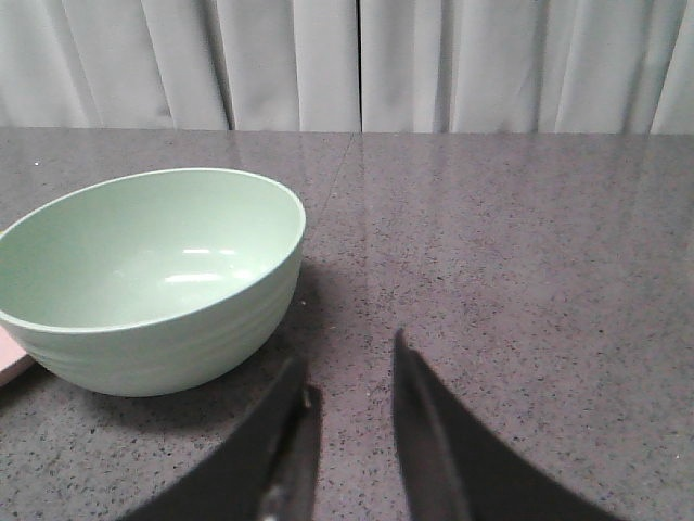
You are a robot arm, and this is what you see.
How far off is point [269, 352] from whoever took this picture? No need to be exact. -> 383mm
Looking at this photo, what's the depth of point [425, 478]? No need to be exact. -> 92mm
Let me check the distance from point [425, 478] to point [678, 346]. No need to be exact. -> 355mm
How far is it from point [554, 173] over to point [458, 404]? No need to be exact. -> 589mm
am i right that point [678, 346] is further from camera than point [631, 446]
Write 1 for yes and 0 for no. -> 1
For this image, determine the depth of point [458, 404]. No need to be exact. -> 89mm
which is nearer, point [577, 135] or point [554, 173] -> point [554, 173]
